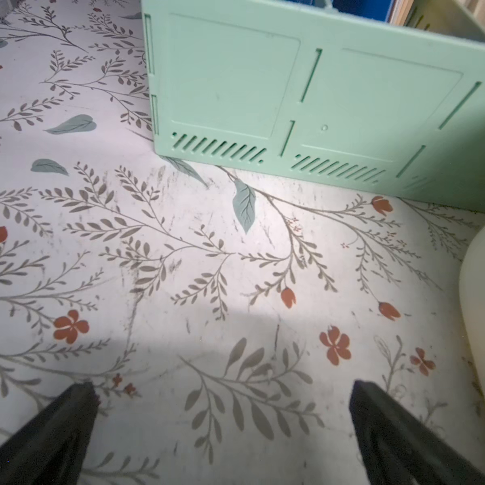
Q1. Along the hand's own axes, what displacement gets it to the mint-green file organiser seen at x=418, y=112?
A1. right 10.6 cm / up 8.0 cm / forward 9.6 cm

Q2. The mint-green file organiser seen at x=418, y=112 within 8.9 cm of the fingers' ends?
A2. no

